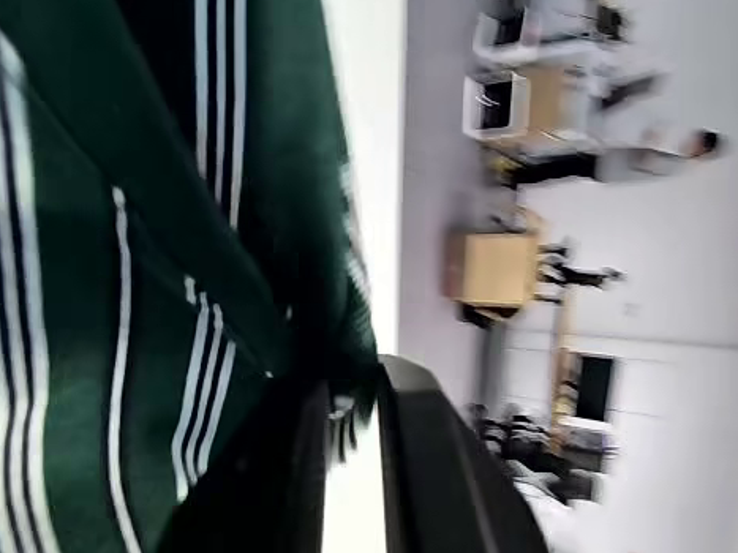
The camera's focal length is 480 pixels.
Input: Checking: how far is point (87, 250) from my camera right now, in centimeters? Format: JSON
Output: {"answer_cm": 11.1}
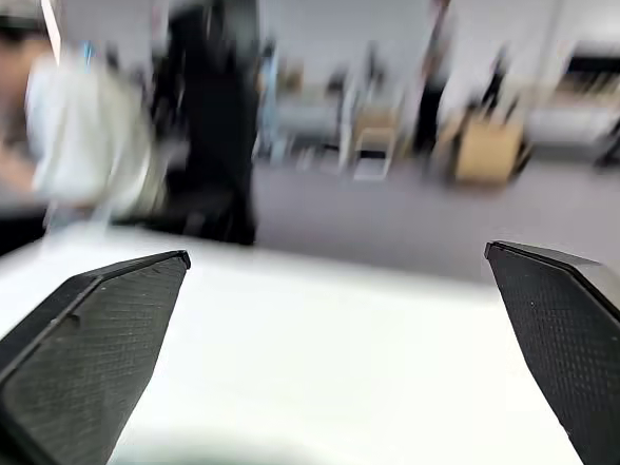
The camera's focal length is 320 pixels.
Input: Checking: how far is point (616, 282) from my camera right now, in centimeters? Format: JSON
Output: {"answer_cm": 6.3}
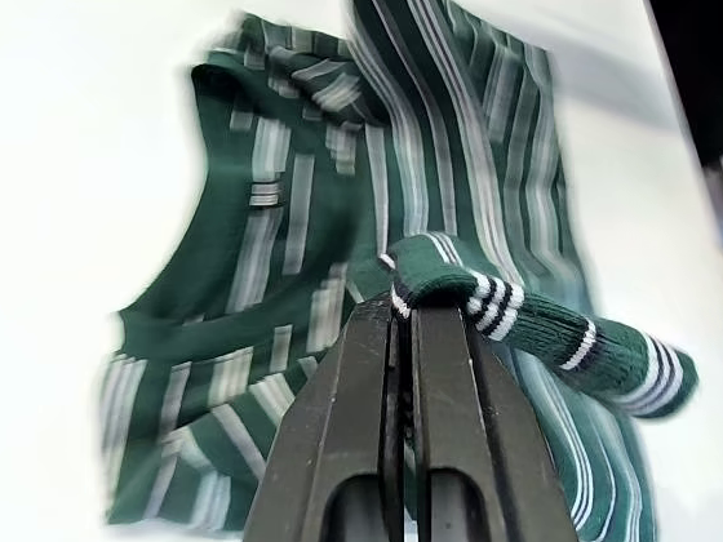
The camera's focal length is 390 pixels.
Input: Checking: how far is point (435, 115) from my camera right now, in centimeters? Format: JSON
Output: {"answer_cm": 23.3}
